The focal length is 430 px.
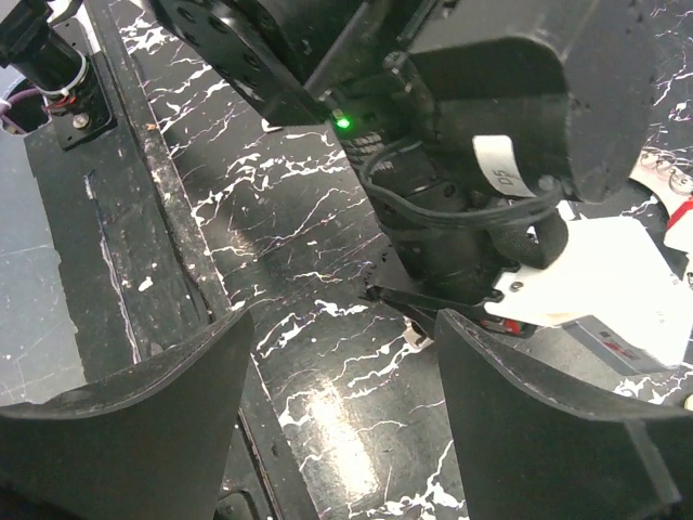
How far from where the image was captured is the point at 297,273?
0.38 meters

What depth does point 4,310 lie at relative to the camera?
428 mm

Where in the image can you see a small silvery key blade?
(418,332)

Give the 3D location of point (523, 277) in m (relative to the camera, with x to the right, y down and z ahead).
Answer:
(0.082, 0.006, 0.198)

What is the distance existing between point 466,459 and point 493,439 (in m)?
0.03

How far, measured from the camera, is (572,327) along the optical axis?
0.18 meters

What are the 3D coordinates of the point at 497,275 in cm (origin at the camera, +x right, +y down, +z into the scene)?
(7.4, 0.6, 20.7)

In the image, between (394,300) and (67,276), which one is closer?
(394,300)

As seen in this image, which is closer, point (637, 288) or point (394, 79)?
point (394, 79)

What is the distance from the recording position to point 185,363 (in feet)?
0.31

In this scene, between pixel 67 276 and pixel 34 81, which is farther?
pixel 34 81

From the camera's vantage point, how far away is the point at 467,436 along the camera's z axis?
4.40 inches

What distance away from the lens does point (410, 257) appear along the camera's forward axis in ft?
0.72

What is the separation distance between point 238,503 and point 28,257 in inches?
13.35

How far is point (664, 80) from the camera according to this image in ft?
1.20

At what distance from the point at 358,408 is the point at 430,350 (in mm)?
72

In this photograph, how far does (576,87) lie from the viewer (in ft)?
0.35

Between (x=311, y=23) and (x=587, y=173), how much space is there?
9.4 centimetres
